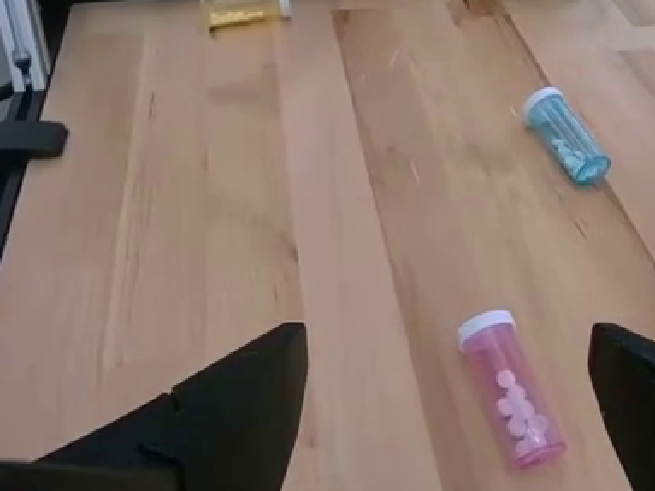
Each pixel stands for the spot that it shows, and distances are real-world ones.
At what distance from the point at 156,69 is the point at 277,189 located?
0.15m

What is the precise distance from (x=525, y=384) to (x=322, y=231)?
13.1 centimetres

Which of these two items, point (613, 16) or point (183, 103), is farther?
point (613, 16)

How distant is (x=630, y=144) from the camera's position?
12.83 inches

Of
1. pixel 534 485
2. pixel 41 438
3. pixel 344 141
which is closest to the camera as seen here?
pixel 534 485

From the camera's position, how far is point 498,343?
23.5cm

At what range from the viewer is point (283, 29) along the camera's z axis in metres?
0.42

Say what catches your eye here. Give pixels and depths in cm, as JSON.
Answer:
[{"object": "pink vial", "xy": [510, 389], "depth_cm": 23.2}, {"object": "teal vial", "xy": [565, 134], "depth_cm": 31.6}]

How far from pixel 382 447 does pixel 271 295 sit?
0.09 m

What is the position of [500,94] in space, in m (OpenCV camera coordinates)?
(0.117, -0.102, 0.363)

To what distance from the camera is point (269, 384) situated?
85 mm

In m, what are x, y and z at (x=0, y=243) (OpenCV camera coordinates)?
(-0.169, -0.001, 0.314)

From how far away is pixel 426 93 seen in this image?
0.37 metres

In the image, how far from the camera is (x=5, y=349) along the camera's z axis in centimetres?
27.5

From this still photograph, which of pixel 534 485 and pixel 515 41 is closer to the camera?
pixel 534 485

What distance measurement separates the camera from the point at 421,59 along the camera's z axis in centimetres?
39.2

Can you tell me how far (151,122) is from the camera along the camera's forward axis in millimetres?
367

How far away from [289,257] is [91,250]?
10.4 cm
